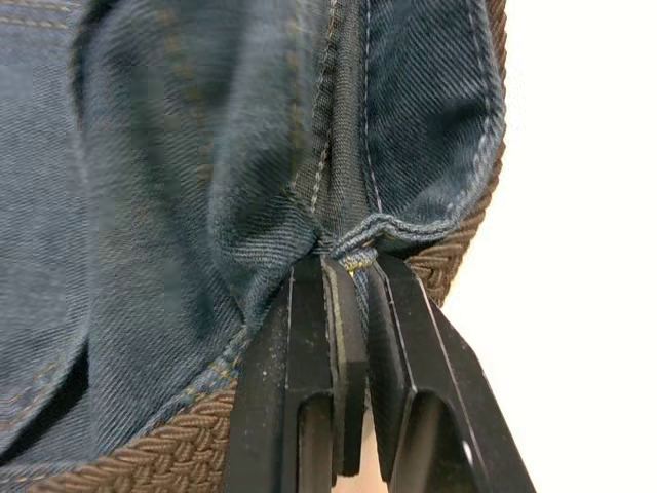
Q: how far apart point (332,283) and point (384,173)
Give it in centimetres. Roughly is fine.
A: Around 4 centimetres.
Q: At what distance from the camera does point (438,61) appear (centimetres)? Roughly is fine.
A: Around 9 centimetres.
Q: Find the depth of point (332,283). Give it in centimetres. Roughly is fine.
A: Around 8 centimetres.
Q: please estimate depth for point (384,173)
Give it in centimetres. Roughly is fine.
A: Around 11 centimetres.
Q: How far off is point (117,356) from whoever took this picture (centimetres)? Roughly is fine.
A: Around 9 centimetres.
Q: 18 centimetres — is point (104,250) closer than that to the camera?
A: Yes.
